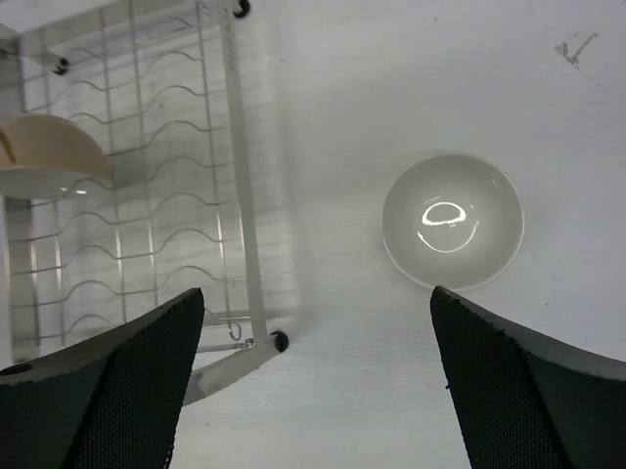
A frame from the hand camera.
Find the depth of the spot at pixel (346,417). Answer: 38.9 cm
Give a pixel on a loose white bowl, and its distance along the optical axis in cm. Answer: (452,222), 36.8 cm
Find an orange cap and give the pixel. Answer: I don't see an orange cap.
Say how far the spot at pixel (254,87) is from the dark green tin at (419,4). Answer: The camera can't see the dark green tin from here.
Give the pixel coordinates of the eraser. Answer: I don't see an eraser.
